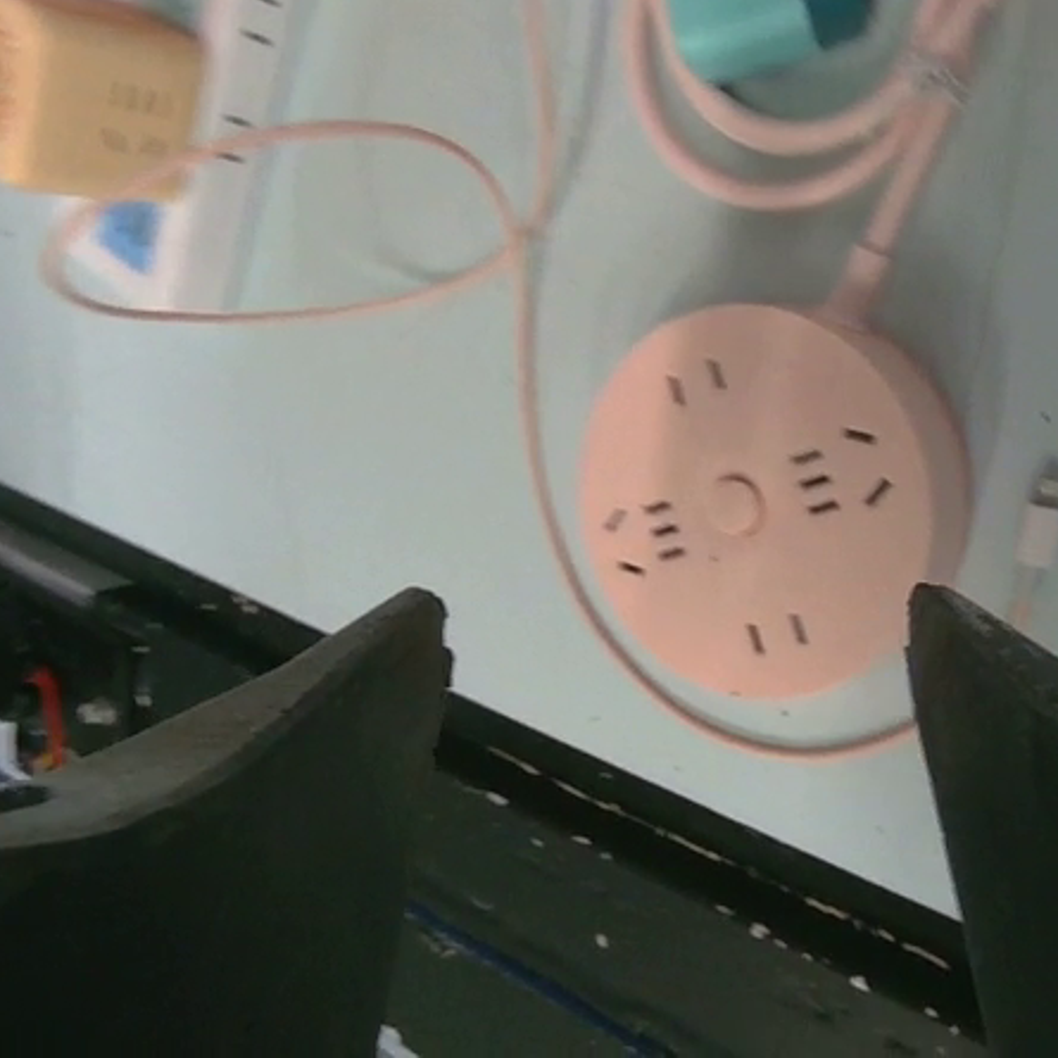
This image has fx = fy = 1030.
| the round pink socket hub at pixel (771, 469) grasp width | 10.2 centimeters |
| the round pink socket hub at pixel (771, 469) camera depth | 24.9 centimeters |
